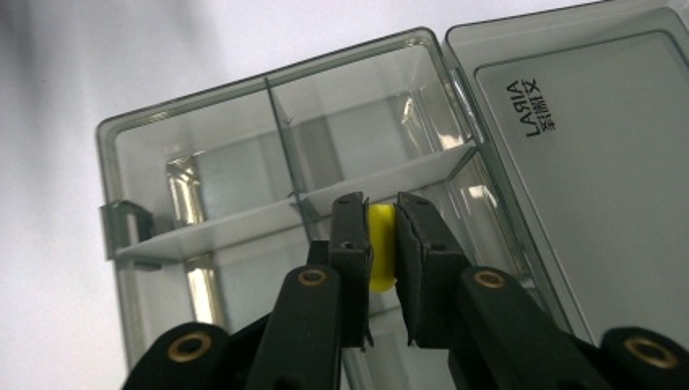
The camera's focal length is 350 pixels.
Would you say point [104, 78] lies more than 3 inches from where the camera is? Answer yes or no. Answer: Yes
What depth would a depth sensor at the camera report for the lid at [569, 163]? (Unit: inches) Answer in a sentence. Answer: From where the picture was taken, the lid at [569, 163] is about 5.9 inches away.
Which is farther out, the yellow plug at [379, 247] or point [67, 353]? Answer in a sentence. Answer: Depth comparison of the yellow plug at [379, 247] and point [67, 353]: the farther is point [67, 353].
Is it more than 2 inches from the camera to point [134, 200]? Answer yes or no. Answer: Yes
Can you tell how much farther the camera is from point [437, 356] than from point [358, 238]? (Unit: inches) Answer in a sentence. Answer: The depth offset of point [437, 356] relative to point [358, 238] is 2.5 inches.
